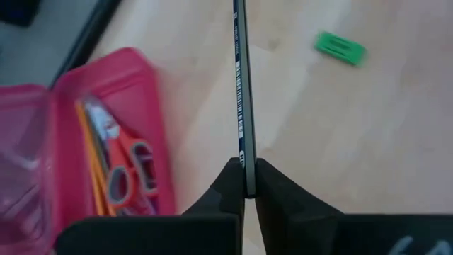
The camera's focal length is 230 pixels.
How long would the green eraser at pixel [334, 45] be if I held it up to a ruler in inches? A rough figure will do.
roughly 2 inches
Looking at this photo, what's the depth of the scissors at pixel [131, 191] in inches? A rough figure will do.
roughly 10 inches
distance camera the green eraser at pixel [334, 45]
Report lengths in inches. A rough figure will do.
roughly 9 inches
